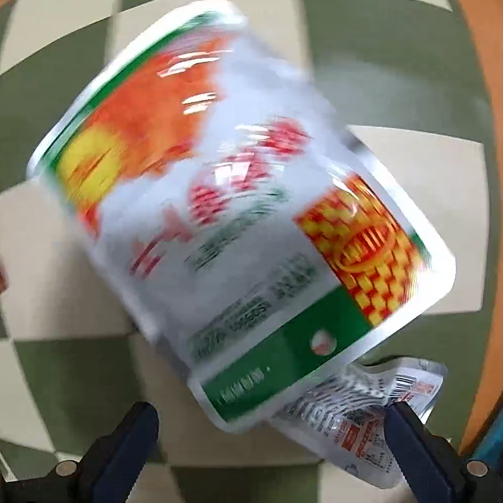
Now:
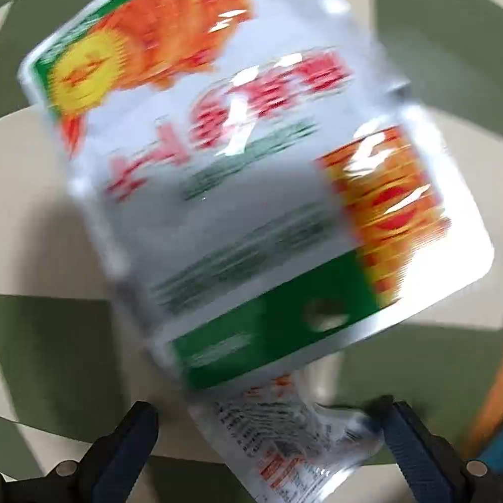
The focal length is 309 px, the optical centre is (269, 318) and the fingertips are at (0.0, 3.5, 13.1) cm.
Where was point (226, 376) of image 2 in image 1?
[253, 404]
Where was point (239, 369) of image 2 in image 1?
[264, 397]
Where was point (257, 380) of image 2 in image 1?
[283, 402]
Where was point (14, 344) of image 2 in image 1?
[48, 383]
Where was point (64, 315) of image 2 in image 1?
[94, 353]
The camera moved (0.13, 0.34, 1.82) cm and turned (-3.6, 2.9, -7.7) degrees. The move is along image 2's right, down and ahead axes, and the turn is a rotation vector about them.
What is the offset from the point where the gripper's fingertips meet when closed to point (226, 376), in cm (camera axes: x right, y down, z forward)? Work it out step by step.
Match in image 1: (253, 404)
Lens distortion: small
Corrected for the turn = (253, 404) rotated by (3.6, -2.9, 7.7) degrees = (228, 380)
Parallax in y = 380 - 376 = 4 px, too small to triangulate
Estimated depth ~ 11.4 cm
Right of the camera = (x - centre x) * depth / focal length = (226 - 269) * 11.4 / 309 = -1.6 cm
Down from the camera = (y - centre y) * depth / focal length = (376 - 318) * 11.4 / 309 = 2.1 cm
Offset = (right, down, depth) - fingertips = (-1.6, 2.1, 11.4) - (0.0, 3.5, 13.1) = (-1.6, -1.4, -1.7) cm
Between the fingers? maybe
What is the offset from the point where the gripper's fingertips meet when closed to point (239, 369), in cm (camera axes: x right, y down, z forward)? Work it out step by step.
Match in image 1: (264, 397)
Lens distortion: small
Corrected for the turn = (264, 397) rotated by (3.6, -2.9, 7.7) degrees = (239, 374)
Parallax in y = 374 - 369 = 5 px, too small to triangulate
Estimated depth ~ 11.3 cm
Right of the camera = (x - centre x) * depth / focal length = (239 - 269) * 11.3 / 309 = -1.1 cm
Down from the camera = (y - centre y) * depth / focal length = (369 - 318) * 11.3 / 309 = 1.9 cm
Offset = (right, down, depth) - fingertips = (-1.1, 1.9, 11.3) - (0.0, 3.5, 13.1) = (-1.1, -1.6, -1.8) cm
Between the fingers? no
